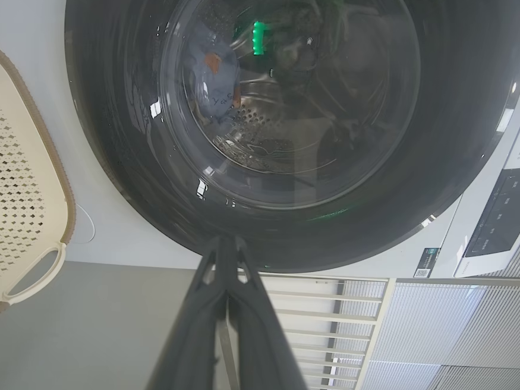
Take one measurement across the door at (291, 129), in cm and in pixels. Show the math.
True span ≈ 44.1 cm
Opposite edges: (84, 129), (495, 129)
Span in pixels = 495 - 84 = 411 px
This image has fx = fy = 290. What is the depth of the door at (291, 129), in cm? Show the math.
Depth = focal length × true span / span in pixels = 290 × 44.1 / 411 = 31.1 cm
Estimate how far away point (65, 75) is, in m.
0.35
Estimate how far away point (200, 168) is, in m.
0.40
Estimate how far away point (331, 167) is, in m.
0.37
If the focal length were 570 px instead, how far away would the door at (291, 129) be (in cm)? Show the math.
Depth = focal length × true span / span in pixels = 570 × 44.1 / 411 = 61.2 cm
